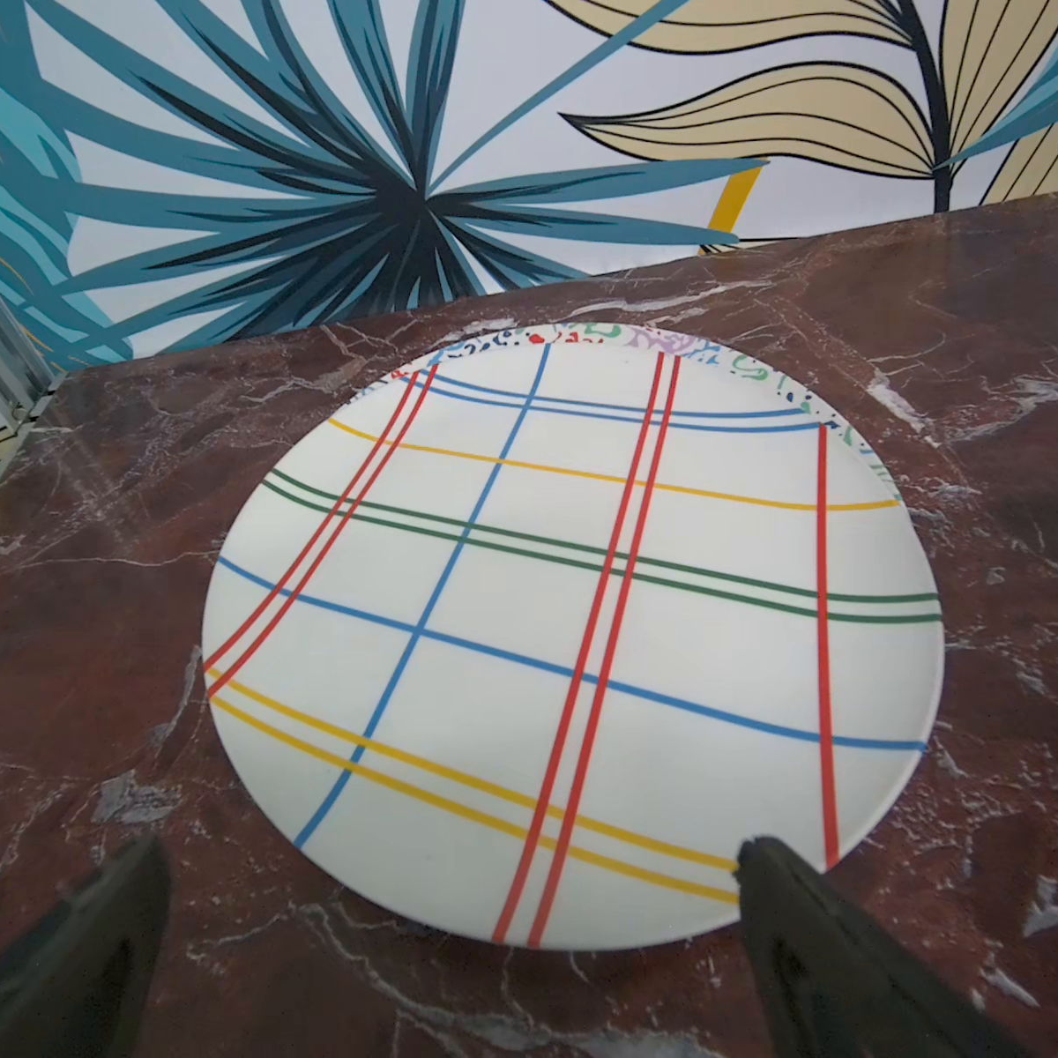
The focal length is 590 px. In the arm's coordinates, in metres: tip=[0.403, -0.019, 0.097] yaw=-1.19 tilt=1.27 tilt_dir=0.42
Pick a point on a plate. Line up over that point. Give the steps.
Plate: pixel (517, 721)
Going straight down, the gripper lands at: (487, 983)
Gap right in the picture ≈ 0.013 m
Gap up in the picture ≈ 0.059 m
Picture right, in the arm's axes = (cos(yaw), sin(yaw)) = (cos(-1.19), sin(-1.19)) = (0.372, -0.928)
Picture up, in the arm's axes = (-sin(yaw), cos(yaw)) = (0.928, 0.372)
Move = gap right · picture right + gap up · picture up = 0.013 · (0.372, -0.928) + 0.059 · (0.928, 0.372) = (0.060, 0.010) m
Goal = tip + move = (0.403, -0.019) + (0.060, 0.010) = (0.463, -0.009) m
Distance to move = √(0.060² + 0.010²) = 0.061 m
Lined up to begin with (within 0.02 m)? 0.061 ≥ 0.02, so no
